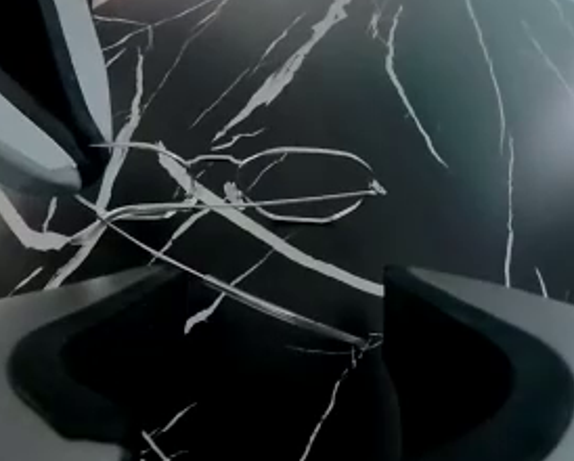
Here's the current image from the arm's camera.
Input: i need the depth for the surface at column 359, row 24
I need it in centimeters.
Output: 23.1 centimeters, roughly.
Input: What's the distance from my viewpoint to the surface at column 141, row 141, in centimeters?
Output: Around 16.7 centimeters.
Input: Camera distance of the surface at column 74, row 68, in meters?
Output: Somewhere near 0.093 meters.
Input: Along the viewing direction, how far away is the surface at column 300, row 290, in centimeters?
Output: It's roughly 14.0 centimeters from the lens.
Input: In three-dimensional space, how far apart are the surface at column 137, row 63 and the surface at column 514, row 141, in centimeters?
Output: 27.5 centimeters
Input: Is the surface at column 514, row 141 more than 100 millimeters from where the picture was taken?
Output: Yes
